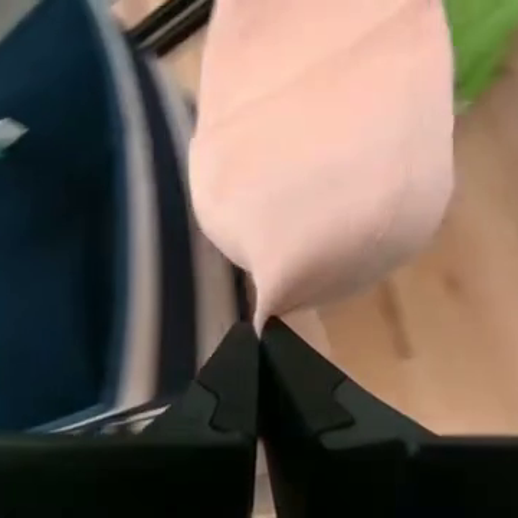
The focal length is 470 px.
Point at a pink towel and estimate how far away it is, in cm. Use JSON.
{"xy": [321, 177], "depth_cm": 10.9}
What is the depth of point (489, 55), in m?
0.433
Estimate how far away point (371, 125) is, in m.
0.108
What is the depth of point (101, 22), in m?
0.377
